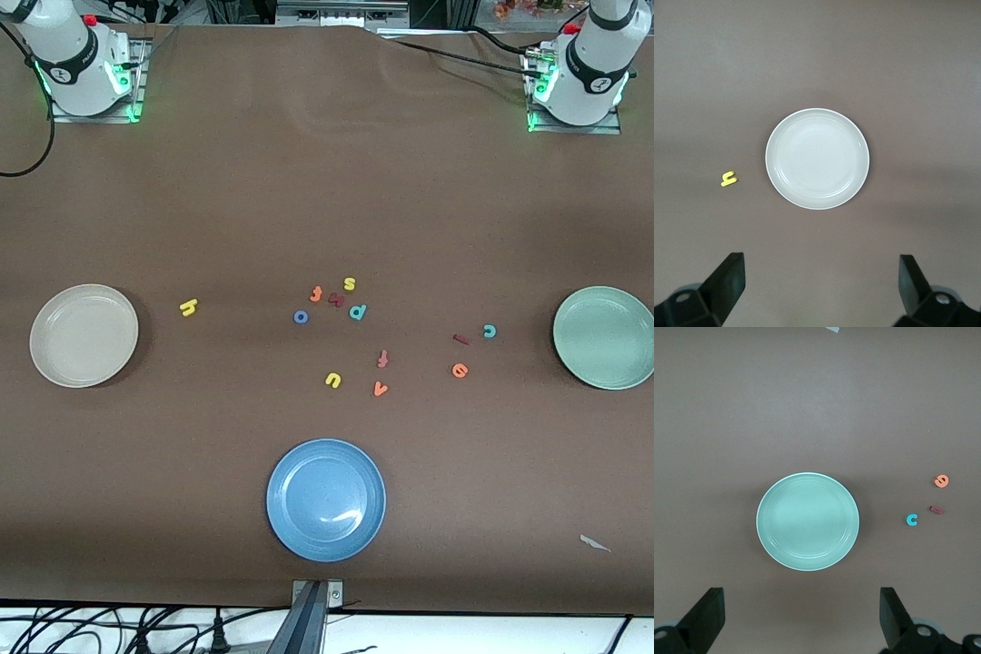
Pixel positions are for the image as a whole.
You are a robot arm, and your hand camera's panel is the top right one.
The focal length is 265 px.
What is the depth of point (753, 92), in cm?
50.2
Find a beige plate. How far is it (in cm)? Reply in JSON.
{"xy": [817, 157], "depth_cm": 52.2}
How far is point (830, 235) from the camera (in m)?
0.566
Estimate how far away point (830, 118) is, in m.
0.496
